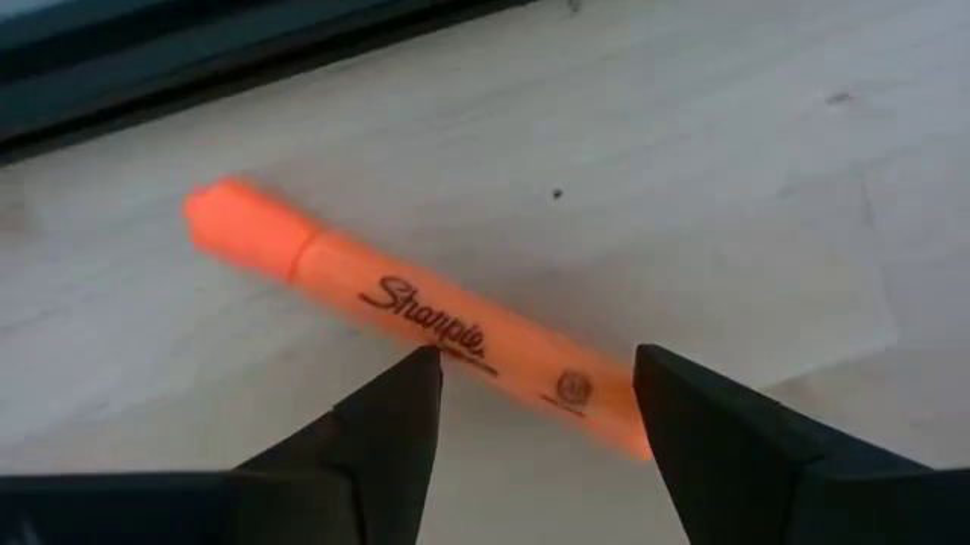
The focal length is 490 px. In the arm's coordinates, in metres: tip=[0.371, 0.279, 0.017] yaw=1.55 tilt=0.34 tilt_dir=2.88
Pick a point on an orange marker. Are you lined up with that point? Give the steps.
Orange marker: pixel (411, 312)
Where the gripper would land: (534, 363)
Gap right in the image ≈ -0.026 m
Gap up in the image ≈ 0.011 m
Image right, in the arm's axes = (cos(yaw), sin(yaw)) = (cos(1.55), sin(1.55)) = (0.021, 1.000)
Image up, in the arm's axes = (-sin(yaw), cos(yaw)) = (-1.000, 0.021)
Move = gap right · image right + gap up · image up = -0.026 · (0.021, 1.000) + 0.011 · (-1.000, 0.021) = (-0.012, -0.026) m
Goal = tip + move = (0.371, 0.279) + (-0.012, -0.026) = (0.359, 0.253) m
Distance to move = √((-0.012)² + (-0.026)²) = 0.029 m
Lined up (within 0.02 m)? 0.029 ≥ 0.02, so no
